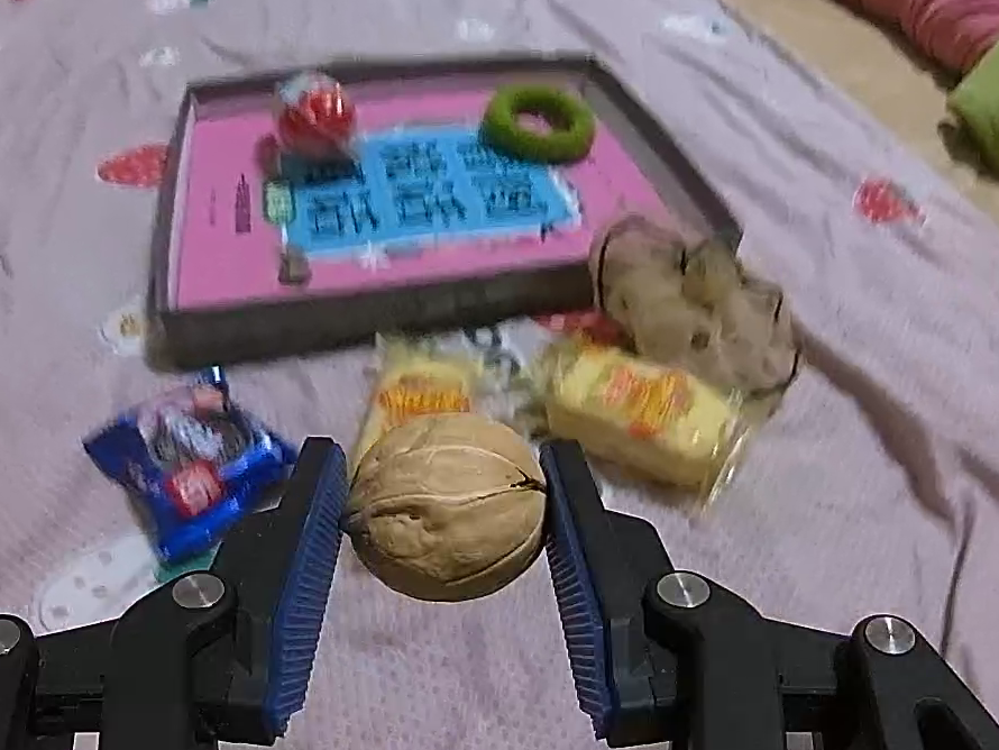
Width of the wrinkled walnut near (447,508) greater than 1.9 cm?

Yep

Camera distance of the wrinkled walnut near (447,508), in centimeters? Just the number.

10.3

